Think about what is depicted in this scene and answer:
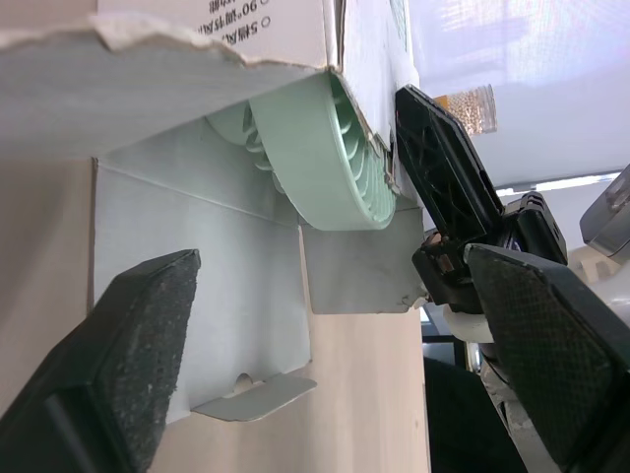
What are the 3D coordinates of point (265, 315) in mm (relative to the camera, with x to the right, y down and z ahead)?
(-23, 36, 181)

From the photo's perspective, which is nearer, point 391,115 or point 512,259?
point 512,259

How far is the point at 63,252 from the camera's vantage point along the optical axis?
9.9 centimetres

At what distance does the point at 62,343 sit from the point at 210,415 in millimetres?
82

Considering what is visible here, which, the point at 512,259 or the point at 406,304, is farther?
the point at 406,304

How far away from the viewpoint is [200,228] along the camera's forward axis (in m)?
0.143

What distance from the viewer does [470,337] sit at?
0.184 m

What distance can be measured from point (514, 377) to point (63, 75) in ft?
0.330

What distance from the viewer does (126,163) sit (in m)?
0.116

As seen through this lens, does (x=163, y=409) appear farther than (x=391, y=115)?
No

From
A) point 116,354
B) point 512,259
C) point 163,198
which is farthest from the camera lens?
point 163,198

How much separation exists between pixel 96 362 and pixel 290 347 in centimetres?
15.3

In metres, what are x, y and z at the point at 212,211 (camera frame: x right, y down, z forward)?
(-0.039, -0.011, 0.150)

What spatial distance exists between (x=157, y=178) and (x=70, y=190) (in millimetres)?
28

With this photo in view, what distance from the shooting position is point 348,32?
0.085 meters

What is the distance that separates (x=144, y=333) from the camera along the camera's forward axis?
67mm

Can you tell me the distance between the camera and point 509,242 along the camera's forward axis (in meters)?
0.164

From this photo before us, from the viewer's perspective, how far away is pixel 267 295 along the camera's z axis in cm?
18.5

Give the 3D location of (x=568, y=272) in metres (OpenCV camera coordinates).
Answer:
(0.048, 0.006, 0.073)

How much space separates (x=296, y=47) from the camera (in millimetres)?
72

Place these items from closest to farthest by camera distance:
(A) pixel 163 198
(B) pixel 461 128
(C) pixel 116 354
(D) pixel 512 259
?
1. (C) pixel 116 354
2. (D) pixel 512 259
3. (A) pixel 163 198
4. (B) pixel 461 128

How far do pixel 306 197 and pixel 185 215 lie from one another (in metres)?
0.046

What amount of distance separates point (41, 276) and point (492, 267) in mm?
107
